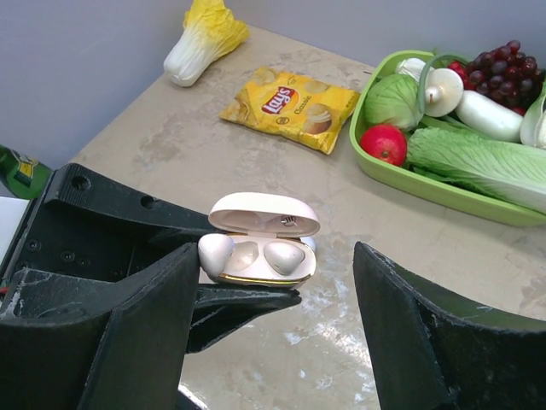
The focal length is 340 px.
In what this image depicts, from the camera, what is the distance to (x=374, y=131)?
1.754ft

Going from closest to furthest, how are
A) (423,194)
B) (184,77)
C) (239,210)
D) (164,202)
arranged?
(239,210), (164,202), (423,194), (184,77)

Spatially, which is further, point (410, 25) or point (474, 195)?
point (410, 25)

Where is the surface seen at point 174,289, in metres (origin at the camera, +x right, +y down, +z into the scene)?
(-0.034, 0.026, 0.110)

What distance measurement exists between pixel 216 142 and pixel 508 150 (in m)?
0.480

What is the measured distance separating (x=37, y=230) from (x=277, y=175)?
47.3 cm

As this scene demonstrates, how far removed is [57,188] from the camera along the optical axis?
0.152 m

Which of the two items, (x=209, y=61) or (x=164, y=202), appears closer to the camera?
(x=164, y=202)

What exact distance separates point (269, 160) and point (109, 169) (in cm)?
30.8

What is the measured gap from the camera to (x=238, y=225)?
0.542ft

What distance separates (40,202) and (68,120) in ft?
1.994

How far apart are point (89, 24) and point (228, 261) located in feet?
2.182

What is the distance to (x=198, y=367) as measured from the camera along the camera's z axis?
464 mm

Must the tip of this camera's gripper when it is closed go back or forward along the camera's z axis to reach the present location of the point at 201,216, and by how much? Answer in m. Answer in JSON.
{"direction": "forward", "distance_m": 0.028}

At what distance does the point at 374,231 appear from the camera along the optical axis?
0.539m

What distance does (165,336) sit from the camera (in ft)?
0.334

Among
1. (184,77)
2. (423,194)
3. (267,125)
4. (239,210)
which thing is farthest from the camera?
(184,77)

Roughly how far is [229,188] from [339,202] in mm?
196

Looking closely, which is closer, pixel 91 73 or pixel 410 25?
pixel 410 25

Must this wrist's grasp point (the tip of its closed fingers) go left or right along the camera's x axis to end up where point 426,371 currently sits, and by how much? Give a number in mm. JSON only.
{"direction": "right", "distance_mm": 34}

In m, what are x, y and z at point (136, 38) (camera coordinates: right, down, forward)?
(-0.299, -0.360, 0.696)

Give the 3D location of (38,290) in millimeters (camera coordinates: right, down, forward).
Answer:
(-96, 32, 132)

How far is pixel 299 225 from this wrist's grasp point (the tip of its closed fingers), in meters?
0.021

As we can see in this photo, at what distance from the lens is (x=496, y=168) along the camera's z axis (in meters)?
0.443

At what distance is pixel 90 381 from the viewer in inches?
2.50

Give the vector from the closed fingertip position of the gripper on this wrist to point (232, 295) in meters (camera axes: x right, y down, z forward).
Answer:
(-0.021, 0.022, 0.008)

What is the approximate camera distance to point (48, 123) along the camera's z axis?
0.624 meters
